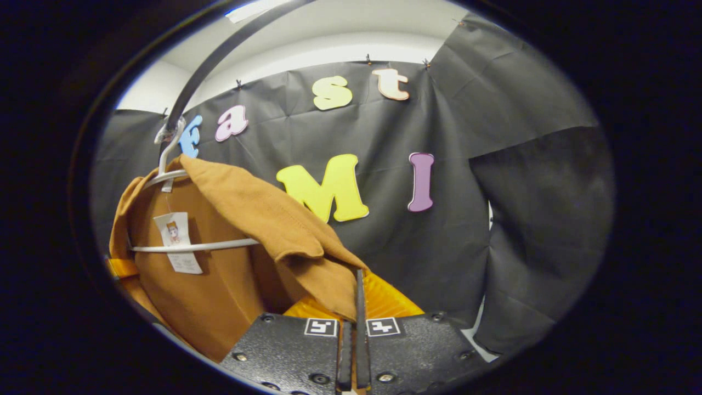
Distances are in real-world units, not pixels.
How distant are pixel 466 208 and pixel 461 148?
336 mm

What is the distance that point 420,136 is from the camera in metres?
0.725

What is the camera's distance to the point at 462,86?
55.8 cm

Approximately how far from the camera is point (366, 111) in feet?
2.431

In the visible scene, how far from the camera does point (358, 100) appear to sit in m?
0.748

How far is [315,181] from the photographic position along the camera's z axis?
69.5cm

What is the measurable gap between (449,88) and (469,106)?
0.672ft

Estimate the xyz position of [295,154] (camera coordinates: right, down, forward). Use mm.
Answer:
(-248, -231, 703)

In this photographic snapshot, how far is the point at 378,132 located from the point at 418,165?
24.2cm

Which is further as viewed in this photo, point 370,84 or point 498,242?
point 370,84

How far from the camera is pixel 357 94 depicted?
29.41 inches

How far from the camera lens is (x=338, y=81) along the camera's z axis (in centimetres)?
74.3

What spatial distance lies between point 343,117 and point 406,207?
0.546 metres

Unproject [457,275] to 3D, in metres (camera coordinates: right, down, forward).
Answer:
(0.554, 0.441, 0.741)

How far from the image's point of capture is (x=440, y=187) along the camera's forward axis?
29.08 inches

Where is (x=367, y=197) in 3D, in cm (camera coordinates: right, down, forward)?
(5.9, -1.9, 71.0)

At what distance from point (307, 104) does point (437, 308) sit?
146.4cm

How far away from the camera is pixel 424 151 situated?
729 mm

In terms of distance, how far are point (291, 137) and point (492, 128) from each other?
0.887 metres
